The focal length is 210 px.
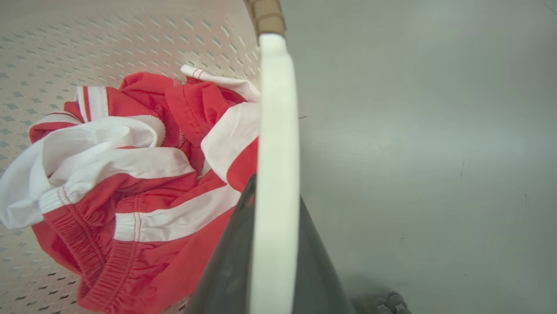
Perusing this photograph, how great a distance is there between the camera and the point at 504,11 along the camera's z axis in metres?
0.249

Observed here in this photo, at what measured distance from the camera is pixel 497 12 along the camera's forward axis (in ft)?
0.831

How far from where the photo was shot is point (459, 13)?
0.270 metres

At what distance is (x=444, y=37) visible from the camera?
0.280m
